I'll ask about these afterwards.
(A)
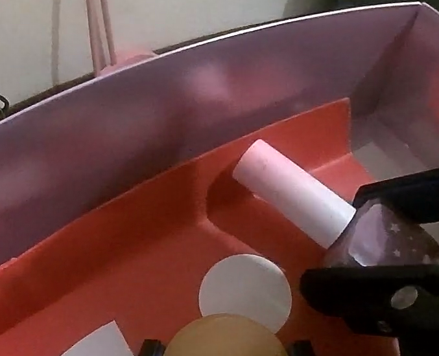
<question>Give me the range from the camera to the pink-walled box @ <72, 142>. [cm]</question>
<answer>Roughly 10.4 centimetres.</answer>
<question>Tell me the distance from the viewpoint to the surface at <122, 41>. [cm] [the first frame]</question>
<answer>Roughly 118.5 centimetres.</answer>
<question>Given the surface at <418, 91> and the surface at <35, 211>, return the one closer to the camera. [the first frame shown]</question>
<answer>The surface at <35, 211>.</answer>
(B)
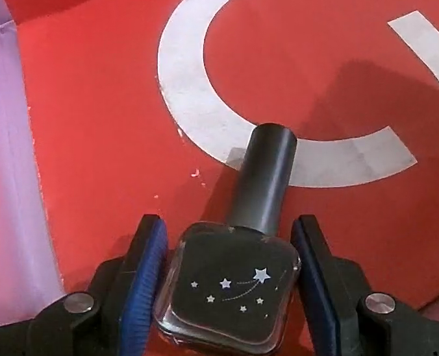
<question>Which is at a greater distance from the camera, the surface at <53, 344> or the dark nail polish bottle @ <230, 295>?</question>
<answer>The dark nail polish bottle @ <230, 295>.</answer>
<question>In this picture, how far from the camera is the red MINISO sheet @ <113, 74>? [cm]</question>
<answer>Roughly 17.0 centimetres.</answer>
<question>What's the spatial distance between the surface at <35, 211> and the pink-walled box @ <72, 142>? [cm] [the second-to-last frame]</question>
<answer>Roughly 2.5 centimetres.</answer>
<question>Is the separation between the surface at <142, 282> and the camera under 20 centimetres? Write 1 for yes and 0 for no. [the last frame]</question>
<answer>1</answer>
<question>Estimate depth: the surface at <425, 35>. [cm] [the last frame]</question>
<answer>Roughly 16.2 centimetres.</answer>
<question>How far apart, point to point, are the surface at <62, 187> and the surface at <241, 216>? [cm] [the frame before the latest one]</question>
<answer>Roughly 6.6 centimetres.</answer>
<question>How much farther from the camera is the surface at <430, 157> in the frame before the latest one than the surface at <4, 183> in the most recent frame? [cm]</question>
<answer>3.3 centimetres.</answer>
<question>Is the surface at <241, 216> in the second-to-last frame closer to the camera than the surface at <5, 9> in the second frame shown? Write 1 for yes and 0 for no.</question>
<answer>1</answer>
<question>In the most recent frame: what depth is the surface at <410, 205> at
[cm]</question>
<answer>Roughly 13.2 centimetres.</answer>
